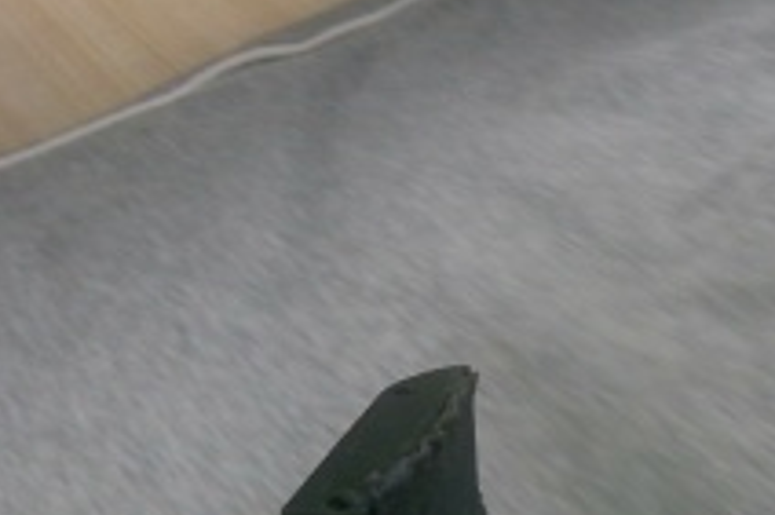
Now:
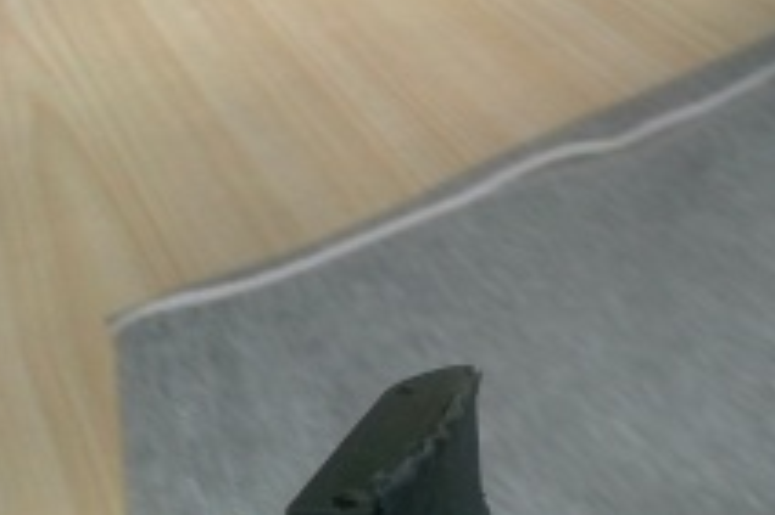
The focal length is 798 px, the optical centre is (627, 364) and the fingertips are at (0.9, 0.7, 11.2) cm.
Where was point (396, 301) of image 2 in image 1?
[104, 172]
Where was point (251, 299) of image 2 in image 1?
out of view
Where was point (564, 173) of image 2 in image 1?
[257, 73]
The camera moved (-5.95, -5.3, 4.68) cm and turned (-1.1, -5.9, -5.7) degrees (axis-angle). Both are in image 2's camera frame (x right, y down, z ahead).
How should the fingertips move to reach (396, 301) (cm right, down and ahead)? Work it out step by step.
Same point in image 1: (104, 172)
Lens distortion: small
With the camera's turn undone = (104, 172) rotated by (1.1, 5.9, 5.7) degrees = (233, 123)
Parallax in y = 123 − 301 = -178 px
Pixels from centre = 123 − 364 = -241 px
Depth = (focal length × move down − pixels from centre × move ahead) / parallax = (798 × (-5.3) − (-241) × 4.68) / (-178) = (-4229.4 − (-1127.88)) / (-178) = -3101.52 / (-178) = 17.4 cm
Right of the camera = (x − centre x) × depth / focal length = (396 − 627) × 17.4 / 798 = -5.0 cm
Down from the camera = (y − centre y) × depth / focal length = (301 − 364) × 17.4 / 798 = -1.4 cm
From the fingertips = (right, down, depth) − fingertips = (-5.0, -1.4, 17.4) − (0.9, 0.7, 11.2) = (-5.9, -2.1, 6.2) cm
Between the fingers? no
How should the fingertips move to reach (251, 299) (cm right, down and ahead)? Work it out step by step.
Same point in image 1: out of view, so can't triangulate
Depth by eye ≈ 17.4 cm
Right of the camera = (x − centre x) × depth / focal length = (251 − 627) × 17.4 / 798 = -8.2 cm
Down from the camera = (y − centre y) × depth / focal length = (299 − 364) × 17.4 / 798 = -1.4 cm
From the fingertips = (right, down, depth) − fingertips = (-8.2, -1.4, 17.4) − (0.9, 0.7, 11.2) = (-9.1, -2.1, 6.2) cm
Between the fingers? no
